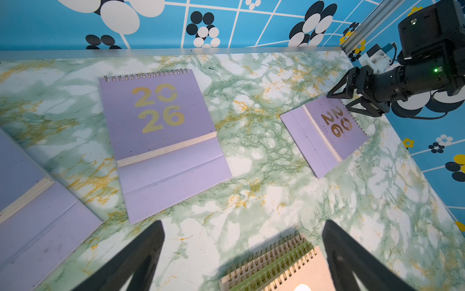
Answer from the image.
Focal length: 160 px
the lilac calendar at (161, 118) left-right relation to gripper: left
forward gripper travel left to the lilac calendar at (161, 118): 0.188 m
